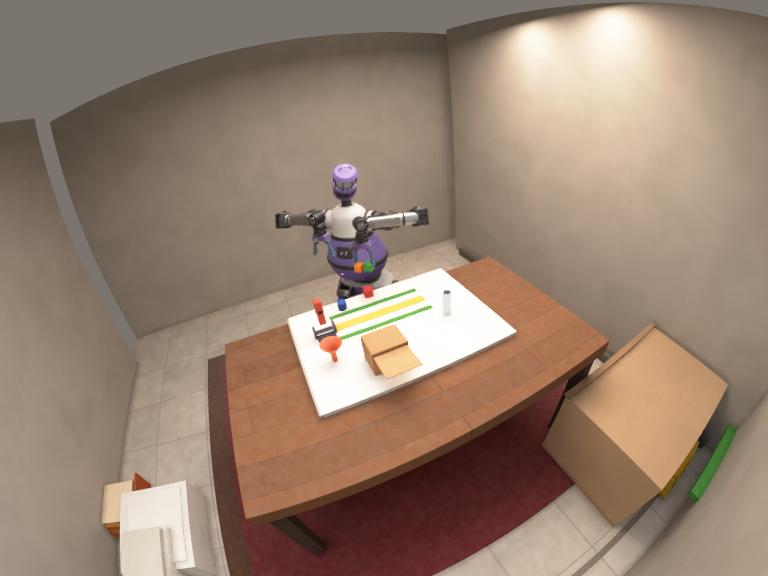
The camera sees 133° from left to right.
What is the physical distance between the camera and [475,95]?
2610 millimetres

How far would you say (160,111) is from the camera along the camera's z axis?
2.129 metres

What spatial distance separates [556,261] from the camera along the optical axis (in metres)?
2.441

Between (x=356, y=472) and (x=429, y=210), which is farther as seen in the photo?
(x=429, y=210)

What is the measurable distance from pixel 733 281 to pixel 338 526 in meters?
2.534

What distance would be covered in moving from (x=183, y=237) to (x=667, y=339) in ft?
13.229

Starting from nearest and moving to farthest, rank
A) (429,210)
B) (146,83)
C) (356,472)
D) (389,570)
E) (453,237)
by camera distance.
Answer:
(356,472) → (389,570) → (146,83) → (429,210) → (453,237)

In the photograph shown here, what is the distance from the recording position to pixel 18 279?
1.127m

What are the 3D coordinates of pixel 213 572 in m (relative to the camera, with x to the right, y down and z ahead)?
(-0.904, 1.508, 1.118)

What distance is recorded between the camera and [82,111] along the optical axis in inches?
68.67

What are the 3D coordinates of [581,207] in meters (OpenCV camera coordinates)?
(1.419, -0.578, 2.033)

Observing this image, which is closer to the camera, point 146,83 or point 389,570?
point 389,570

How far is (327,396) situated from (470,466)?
1020 millimetres

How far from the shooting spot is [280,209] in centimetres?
307.0

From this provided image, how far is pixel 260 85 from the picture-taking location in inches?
94.93

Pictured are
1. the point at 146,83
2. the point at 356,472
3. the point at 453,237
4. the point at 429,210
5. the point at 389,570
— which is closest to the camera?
the point at 356,472

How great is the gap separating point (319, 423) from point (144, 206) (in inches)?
105.82

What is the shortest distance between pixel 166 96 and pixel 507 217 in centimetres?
327.9

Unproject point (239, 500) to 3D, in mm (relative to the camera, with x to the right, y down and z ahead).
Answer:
(-858, 1262, 1548)

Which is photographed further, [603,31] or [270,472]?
[603,31]

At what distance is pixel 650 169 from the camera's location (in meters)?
1.414

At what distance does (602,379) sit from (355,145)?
9.454 ft

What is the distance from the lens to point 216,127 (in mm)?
2435
